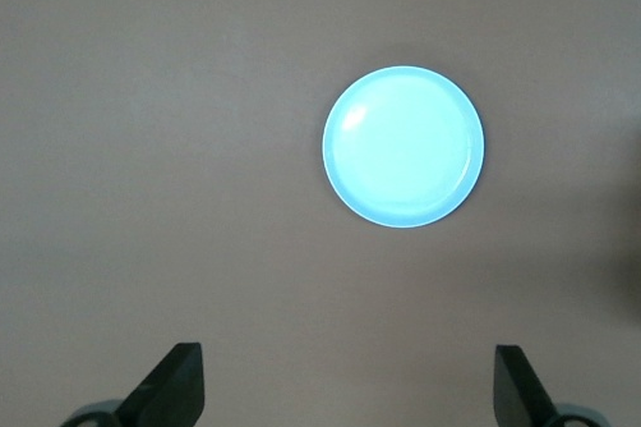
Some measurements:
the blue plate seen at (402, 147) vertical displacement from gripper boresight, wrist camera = 7.0 centimeters up
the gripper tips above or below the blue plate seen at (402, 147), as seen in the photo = below
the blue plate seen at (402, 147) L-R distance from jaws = 3.7 centimeters right
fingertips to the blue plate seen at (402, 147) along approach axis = 42.7 centimeters
